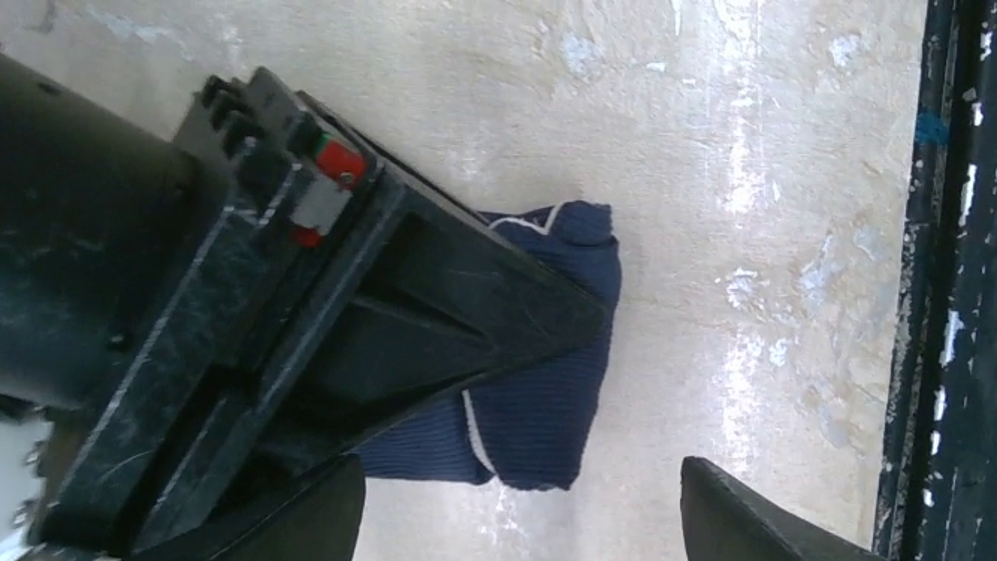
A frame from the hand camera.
How far is it from the fingertips to the navy fabric at x=535, y=407? Reply in plain English.
That's about 0.034 meters.
